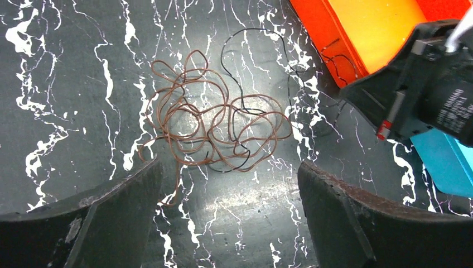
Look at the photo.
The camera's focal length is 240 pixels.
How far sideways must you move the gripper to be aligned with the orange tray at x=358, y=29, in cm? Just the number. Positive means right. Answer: +18.5
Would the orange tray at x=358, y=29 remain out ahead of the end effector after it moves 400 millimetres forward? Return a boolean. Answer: false
